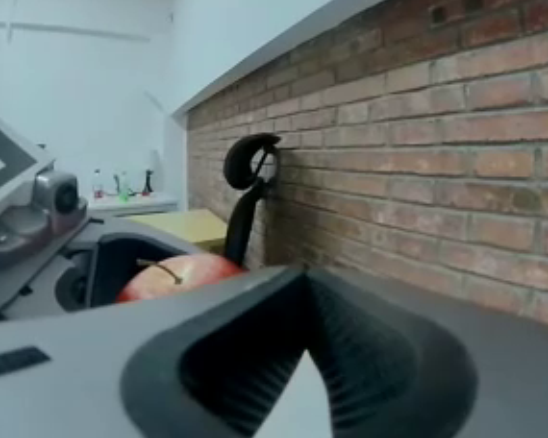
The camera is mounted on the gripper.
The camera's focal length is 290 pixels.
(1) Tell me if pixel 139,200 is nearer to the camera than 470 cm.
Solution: Yes.
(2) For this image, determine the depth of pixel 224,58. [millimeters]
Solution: 1011 mm.
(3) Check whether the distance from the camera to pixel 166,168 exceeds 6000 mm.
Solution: No.
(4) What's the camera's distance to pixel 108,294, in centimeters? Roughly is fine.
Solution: 19 cm.
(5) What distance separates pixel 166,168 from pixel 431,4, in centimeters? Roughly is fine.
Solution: 217 cm.
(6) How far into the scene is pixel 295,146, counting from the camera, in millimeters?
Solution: 898 mm.
